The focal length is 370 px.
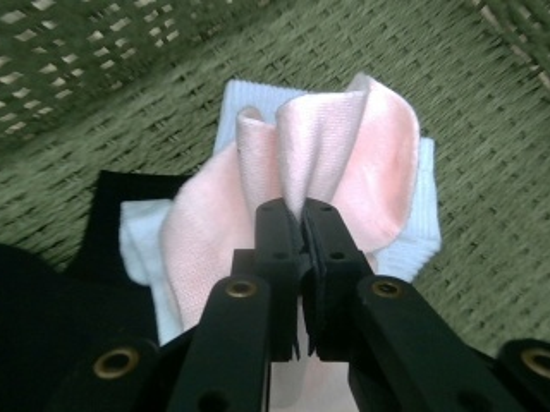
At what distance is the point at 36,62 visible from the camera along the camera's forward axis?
6.01 inches

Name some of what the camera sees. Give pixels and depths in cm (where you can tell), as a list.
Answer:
- pink cloth (341, 145)
- black cloth (4, 301): 14.6 cm
- pale blue cloth (420, 232): 18.5 cm

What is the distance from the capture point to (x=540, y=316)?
0.205 meters

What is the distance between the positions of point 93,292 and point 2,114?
0.306 ft

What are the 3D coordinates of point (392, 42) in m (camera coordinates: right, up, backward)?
(0.072, 0.101, -0.233)

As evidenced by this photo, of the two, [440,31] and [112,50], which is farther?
[440,31]

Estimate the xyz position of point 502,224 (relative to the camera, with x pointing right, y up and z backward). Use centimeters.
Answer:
(12.9, -1.0, -21.6)

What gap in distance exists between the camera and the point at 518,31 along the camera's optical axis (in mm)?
237

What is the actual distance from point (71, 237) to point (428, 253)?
0.171 meters

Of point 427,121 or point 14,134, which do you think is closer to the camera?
point 14,134

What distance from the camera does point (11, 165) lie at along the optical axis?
0.174 meters

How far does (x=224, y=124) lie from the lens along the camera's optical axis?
19.2 centimetres

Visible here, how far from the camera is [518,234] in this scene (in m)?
0.215

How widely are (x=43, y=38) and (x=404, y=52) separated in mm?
196

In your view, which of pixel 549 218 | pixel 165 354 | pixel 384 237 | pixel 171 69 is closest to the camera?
pixel 165 354

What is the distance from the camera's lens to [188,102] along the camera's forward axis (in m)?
0.198

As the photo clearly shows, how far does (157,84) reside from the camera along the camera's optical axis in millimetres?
197
